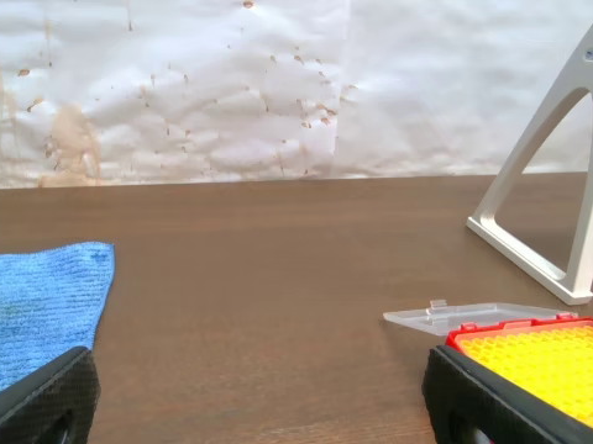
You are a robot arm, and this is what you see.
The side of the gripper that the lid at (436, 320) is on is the right.
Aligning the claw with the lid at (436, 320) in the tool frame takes 157 mm right and 170 mm down.
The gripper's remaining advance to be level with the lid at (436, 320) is 228 mm.
